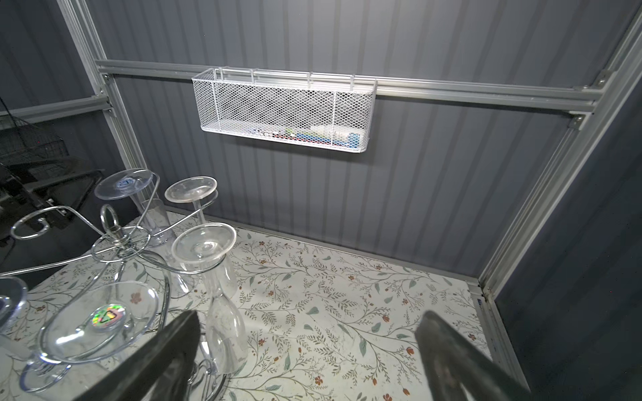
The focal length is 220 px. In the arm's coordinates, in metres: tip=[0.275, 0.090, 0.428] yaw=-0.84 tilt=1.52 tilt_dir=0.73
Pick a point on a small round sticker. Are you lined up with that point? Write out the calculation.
Small round sticker: pixel (110, 313)
Spot straight below the gripper: below the image
Error right in the image ≈ -0.169 m
Error up in the image ≈ 0.068 m
Image right, in the arm's axes = (cos(yaw), sin(yaw)) = (cos(-0.84), sin(-0.84)) = (0.667, -0.745)
Image up, in the arm's axes = (-sin(yaw), cos(yaw)) = (0.745, 0.667)
Move = error right · image right + error up · image up = -0.169 · (0.667, -0.745) + 0.068 · (0.745, 0.667) = (-0.062, 0.171) m
New position = tip + move = (0.275, 0.090) + (-0.062, 0.171) = (0.213, 0.261) m
Distance to move = √((-0.062)² + 0.171²) = 0.182 m
Lined up (within 0.02 m)? 0.182 ≥ 0.02, so no
